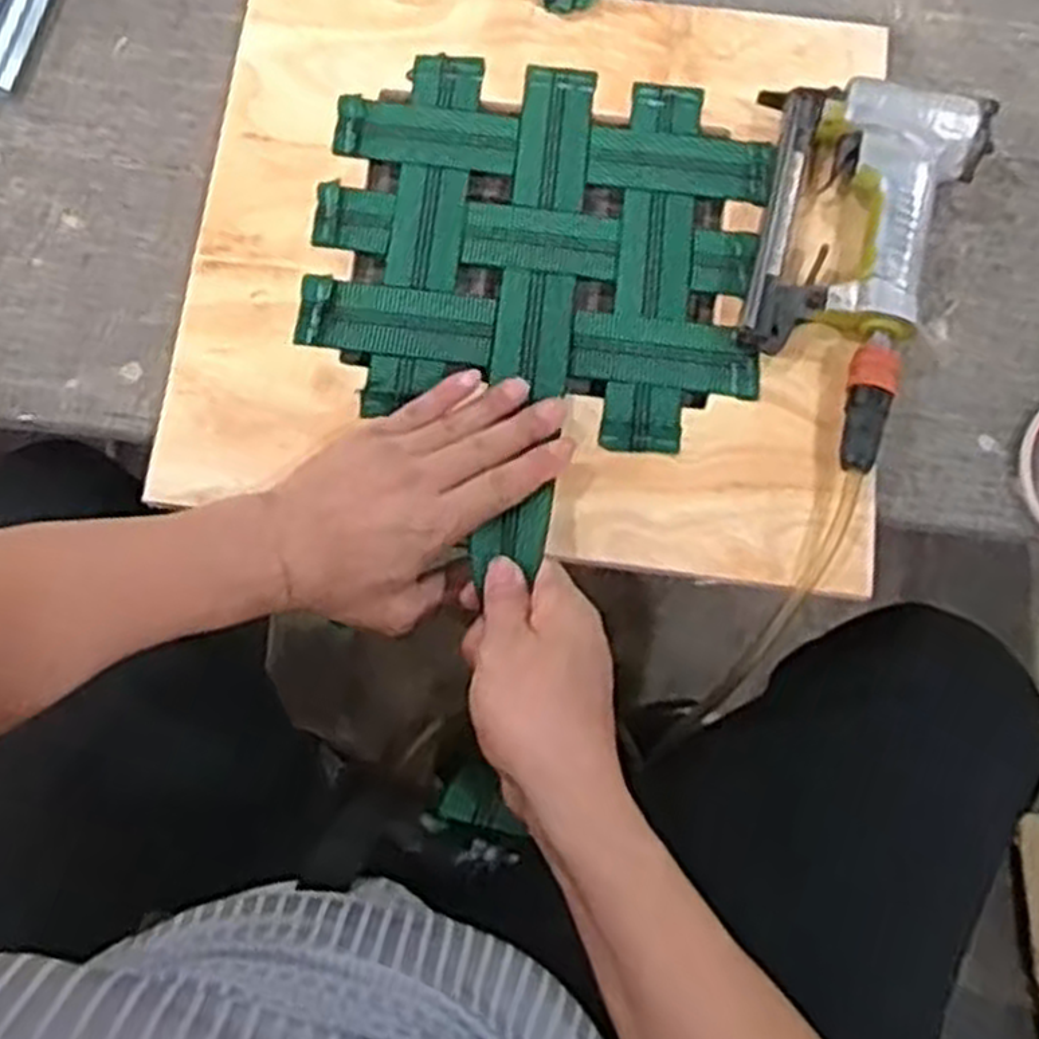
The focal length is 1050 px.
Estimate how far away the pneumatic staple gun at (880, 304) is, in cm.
64.3
